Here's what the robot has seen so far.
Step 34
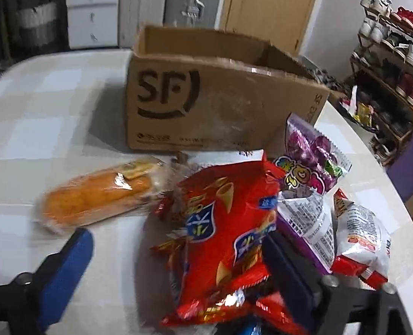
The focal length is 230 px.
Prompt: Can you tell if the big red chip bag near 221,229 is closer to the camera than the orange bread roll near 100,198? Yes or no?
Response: yes

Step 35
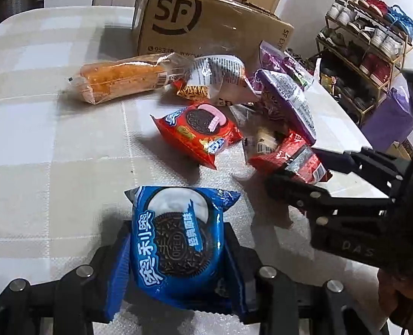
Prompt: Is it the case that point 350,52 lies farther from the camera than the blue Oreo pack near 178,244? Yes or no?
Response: yes

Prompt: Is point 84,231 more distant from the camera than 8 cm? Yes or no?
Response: yes

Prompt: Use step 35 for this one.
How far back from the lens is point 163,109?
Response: roughly 20.8 cm

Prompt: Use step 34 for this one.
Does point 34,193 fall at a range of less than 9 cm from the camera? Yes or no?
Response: no

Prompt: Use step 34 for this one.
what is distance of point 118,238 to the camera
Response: roughly 16.5 cm

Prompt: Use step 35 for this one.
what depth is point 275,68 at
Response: roughly 28.7 cm

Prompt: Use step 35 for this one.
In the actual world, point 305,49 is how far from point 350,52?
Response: roughly 89.8 cm

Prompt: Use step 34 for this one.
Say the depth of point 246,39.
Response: roughly 34.6 cm

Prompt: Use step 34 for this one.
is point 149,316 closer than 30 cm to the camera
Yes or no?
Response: yes

